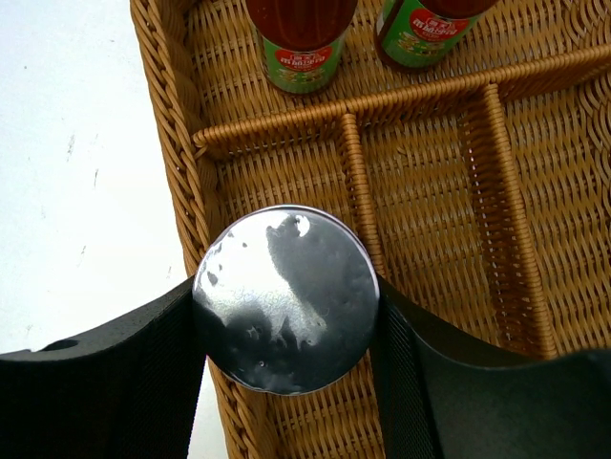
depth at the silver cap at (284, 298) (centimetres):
10.9
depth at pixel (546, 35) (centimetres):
25.7
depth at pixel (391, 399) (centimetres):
10.0
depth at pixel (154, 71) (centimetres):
20.7
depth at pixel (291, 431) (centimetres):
25.9
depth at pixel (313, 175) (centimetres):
26.2
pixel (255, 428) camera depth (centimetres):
21.7
